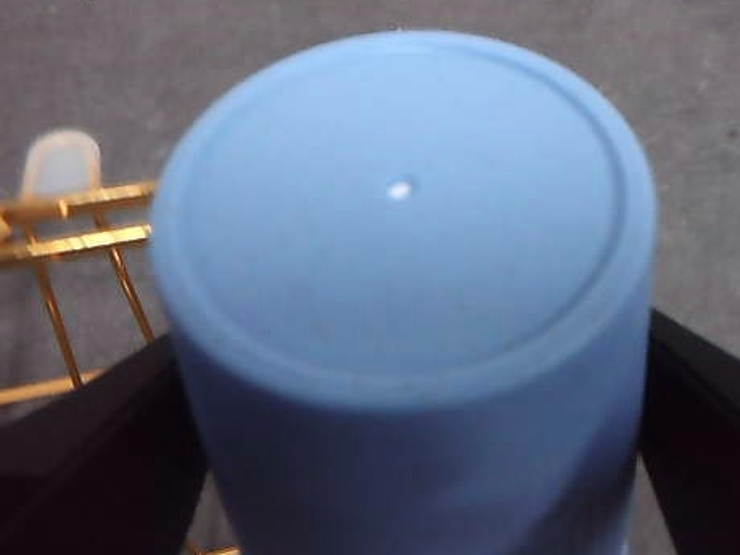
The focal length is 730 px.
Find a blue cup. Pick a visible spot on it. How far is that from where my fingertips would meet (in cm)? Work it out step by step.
Where the fingertips would meet: pixel (423, 320), depth ≈ 13.3 cm
Blue cup: pixel (402, 243), depth ≈ 7.9 cm
Ahead = object depth − fingertip depth = 7.9 − 13.3 = -5.4 cm
Right of the fingertips ≈ -0.2 cm
Down from the fingertips ≈ -1.9 cm
Total distance = √(ahead² + right² + down²) = √((-5.4)² + (-0.2)² + (-1.9)²) = 5.7 cm
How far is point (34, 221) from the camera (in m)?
0.16
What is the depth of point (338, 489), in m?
0.07
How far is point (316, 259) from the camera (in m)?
0.08
